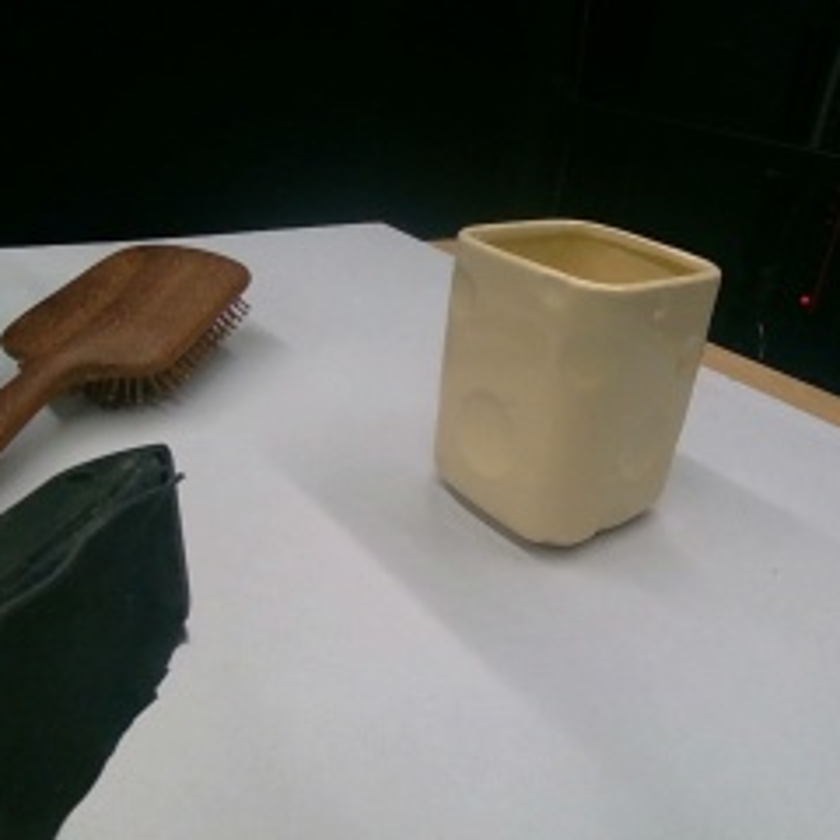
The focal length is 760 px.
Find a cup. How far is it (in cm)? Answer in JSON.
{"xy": [568, 376], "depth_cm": 25.9}
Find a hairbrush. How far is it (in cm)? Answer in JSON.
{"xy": [61, 376], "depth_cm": 32.2}
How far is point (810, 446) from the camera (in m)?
0.414
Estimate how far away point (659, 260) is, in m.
0.307
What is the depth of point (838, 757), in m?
0.225
